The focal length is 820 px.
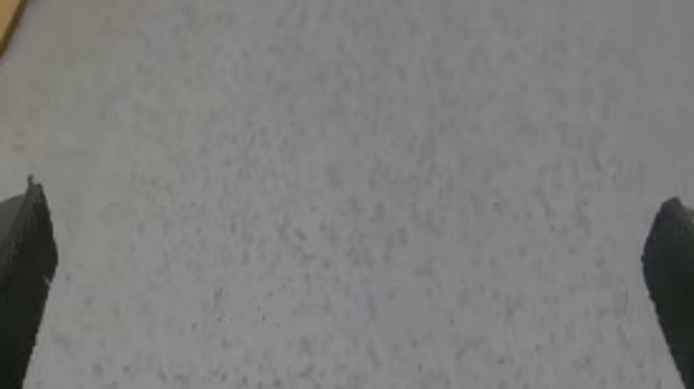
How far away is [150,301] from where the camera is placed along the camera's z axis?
415 mm

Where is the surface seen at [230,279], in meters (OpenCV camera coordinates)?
(-0.062, 0.045, 0.429)

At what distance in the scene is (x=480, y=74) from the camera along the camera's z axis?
561 mm

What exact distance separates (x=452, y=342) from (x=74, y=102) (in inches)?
11.17

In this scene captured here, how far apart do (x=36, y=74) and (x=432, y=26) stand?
0.27 metres

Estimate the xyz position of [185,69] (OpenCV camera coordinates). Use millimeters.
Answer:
(-108, -82, 546)

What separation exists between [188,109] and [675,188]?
29.7cm

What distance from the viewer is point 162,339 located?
39.9 cm

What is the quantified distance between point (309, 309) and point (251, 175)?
3.99 inches

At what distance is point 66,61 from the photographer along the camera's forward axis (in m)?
0.55

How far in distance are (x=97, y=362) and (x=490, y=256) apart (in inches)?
8.46

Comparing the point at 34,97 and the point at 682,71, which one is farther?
the point at 682,71

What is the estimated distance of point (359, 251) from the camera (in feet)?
1.47

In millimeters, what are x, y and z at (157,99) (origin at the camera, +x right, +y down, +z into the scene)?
(-122, -60, 524)

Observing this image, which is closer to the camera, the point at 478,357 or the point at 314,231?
the point at 478,357

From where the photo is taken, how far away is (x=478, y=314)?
423 millimetres

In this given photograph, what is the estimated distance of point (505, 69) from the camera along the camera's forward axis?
1.855 ft

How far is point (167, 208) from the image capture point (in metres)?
0.46

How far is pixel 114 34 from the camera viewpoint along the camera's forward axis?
22.36 inches

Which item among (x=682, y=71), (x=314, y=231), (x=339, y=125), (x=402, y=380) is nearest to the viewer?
(x=402, y=380)

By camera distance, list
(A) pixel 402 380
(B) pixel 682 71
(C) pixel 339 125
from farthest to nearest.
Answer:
(B) pixel 682 71, (C) pixel 339 125, (A) pixel 402 380

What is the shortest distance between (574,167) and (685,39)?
0.551 ft

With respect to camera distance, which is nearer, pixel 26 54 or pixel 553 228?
pixel 553 228
